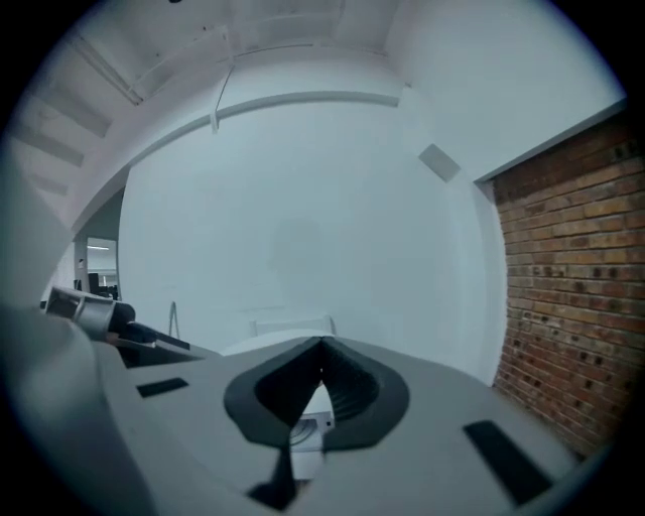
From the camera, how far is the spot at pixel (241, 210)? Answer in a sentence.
The camera sees the spot at pixel (241, 210) at a depth of 665mm.

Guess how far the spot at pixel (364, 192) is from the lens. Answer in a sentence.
Along the camera's viewing axis, the spot at pixel (364, 192) is 689mm out.

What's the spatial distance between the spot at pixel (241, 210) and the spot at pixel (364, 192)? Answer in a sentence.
A string stretched from the spot at pixel (241, 210) to the spot at pixel (364, 192) would measure 601mm.

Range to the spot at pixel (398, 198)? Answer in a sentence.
Seen from the camera, the spot at pixel (398, 198) lies at a depth of 696mm.

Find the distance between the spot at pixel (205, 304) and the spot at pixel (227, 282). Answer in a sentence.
Measured in 3D, the distance from the spot at pixel (205, 304) to the spot at pixel (227, 282) is 187mm.

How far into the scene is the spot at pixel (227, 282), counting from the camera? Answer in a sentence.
The spot at pixel (227, 282) appears at a camera distance of 654mm.

